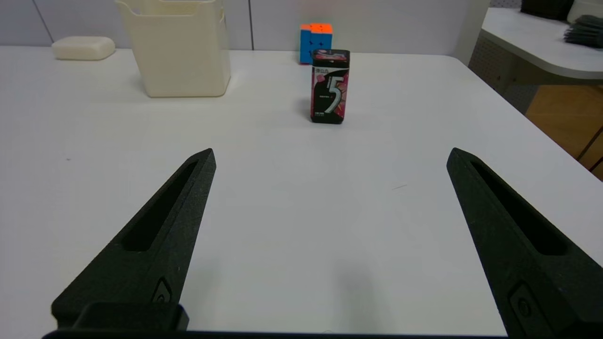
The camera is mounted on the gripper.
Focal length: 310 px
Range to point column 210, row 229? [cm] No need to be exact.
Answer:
25
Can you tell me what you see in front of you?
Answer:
I see a white table with a cream plastic bin, a pale bar-shaped object, a dark pack with a 5 on it and a blue and orange cube, with my black gripper fingers in the foreground.
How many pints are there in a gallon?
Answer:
Eight pints
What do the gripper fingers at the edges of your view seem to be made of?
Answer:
Black plastic
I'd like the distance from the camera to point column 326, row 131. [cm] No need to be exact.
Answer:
37
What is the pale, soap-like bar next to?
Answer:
It is next to the cream-coloured bin.
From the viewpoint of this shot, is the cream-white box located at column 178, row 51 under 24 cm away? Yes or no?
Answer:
no
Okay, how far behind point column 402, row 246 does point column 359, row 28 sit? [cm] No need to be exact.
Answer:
34
